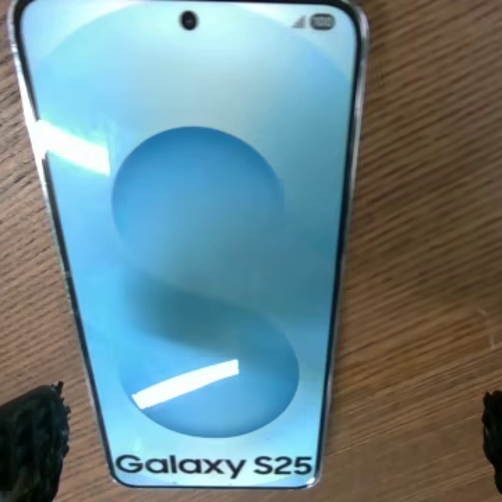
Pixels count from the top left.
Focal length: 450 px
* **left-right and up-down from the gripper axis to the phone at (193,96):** Left 18 mm, up 60 mm.
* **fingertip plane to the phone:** 28 mm.
